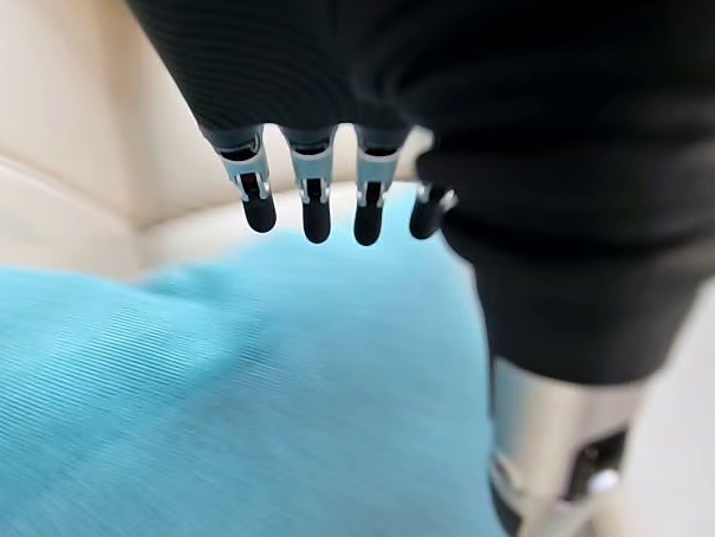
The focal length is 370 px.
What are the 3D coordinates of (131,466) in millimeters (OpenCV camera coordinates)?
(-93, 82, 152)

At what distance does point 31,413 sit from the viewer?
14.2 centimetres

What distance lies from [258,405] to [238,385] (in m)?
0.014

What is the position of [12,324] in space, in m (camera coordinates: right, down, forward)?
(-0.142, 0.024, 0.157)

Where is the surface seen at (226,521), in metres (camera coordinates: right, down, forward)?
(-0.062, 0.120, 0.170)

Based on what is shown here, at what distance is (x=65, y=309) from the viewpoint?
0.166 meters

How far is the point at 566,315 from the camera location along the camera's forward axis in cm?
5.1

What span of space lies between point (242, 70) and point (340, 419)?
16.8 cm

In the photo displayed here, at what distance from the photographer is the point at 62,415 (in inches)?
5.74

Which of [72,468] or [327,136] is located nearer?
[327,136]

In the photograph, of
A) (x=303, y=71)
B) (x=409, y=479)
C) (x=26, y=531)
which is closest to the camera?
(x=303, y=71)

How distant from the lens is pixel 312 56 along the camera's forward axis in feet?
0.227

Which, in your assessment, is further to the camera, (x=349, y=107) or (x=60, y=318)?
(x=60, y=318)

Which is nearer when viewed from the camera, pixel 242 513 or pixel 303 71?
pixel 303 71

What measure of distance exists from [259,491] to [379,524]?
6.7 centimetres

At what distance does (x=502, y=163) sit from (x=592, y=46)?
1.6 centimetres

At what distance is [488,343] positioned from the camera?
0.067m

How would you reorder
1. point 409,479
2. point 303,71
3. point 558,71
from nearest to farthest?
point 558,71, point 303,71, point 409,479

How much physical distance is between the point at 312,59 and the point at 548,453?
0.083 m

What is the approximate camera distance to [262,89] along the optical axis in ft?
0.262

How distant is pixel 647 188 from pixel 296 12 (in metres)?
0.057

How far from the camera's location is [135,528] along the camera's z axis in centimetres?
15.3

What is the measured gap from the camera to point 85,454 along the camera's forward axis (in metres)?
0.146
